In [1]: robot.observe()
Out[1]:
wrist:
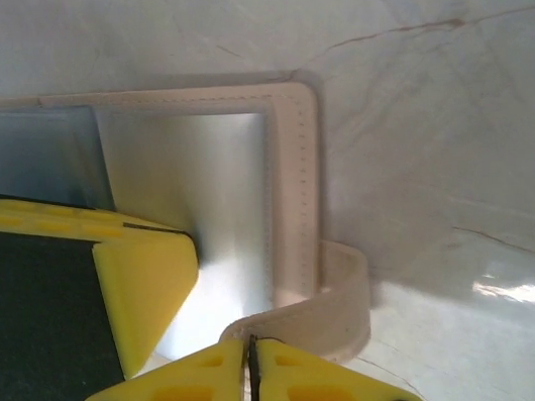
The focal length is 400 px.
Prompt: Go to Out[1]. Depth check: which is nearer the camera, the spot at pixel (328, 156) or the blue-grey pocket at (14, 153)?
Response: The spot at pixel (328, 156)

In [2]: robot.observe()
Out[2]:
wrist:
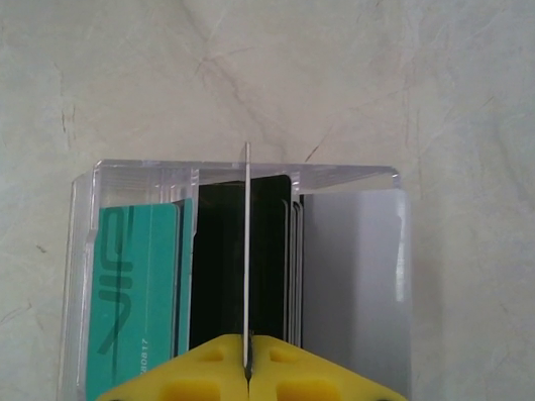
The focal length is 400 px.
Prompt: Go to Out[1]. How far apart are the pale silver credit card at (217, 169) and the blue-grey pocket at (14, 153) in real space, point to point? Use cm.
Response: 8.5 cm

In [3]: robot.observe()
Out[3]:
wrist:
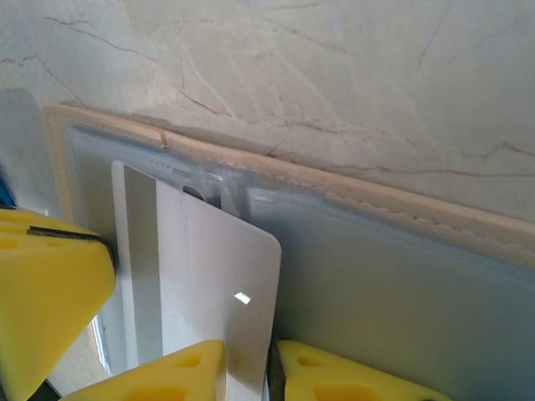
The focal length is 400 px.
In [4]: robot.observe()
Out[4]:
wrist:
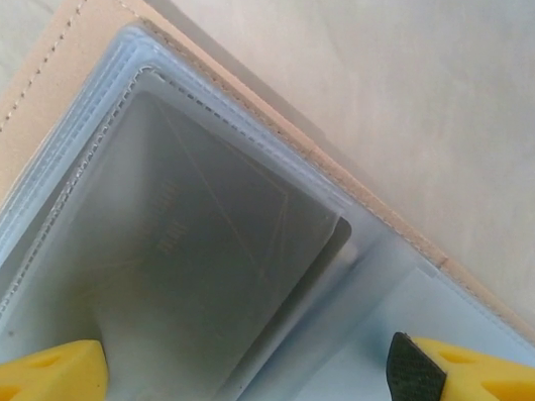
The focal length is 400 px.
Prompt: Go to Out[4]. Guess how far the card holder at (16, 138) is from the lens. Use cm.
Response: 8.6 cm

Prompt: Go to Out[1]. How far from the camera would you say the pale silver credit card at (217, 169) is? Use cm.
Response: 11.5 cm

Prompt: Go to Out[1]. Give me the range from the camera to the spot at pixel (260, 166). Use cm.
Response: 11.1 cm

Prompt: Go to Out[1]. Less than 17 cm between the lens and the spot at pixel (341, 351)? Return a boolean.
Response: True

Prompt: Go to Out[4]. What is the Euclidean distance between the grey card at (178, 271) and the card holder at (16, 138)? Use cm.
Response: 4.7 cm

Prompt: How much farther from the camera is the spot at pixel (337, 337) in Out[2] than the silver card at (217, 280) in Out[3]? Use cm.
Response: 3.6 cm

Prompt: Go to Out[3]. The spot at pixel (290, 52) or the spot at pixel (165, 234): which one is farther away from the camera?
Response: The spot at pixel (165, 234)

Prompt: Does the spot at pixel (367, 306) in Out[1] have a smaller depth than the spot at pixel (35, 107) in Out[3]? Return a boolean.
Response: True

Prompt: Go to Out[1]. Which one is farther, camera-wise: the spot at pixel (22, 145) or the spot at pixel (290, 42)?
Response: The spot at pixel (22, 145)

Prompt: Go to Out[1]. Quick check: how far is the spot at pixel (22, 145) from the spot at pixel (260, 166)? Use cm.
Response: 9.2 cm

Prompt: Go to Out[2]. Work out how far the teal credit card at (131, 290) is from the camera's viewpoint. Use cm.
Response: 12.6 cm

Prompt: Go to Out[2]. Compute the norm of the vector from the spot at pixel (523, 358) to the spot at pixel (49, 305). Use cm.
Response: 23.0 cm

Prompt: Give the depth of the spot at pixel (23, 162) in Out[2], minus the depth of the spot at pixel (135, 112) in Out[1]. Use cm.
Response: 4.7 cm

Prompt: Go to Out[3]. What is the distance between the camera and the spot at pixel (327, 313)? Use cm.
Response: 7.9 cm

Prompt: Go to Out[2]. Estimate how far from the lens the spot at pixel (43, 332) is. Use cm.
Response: 15.9 cm

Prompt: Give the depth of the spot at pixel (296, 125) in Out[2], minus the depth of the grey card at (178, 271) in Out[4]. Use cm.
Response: 10.6 cm

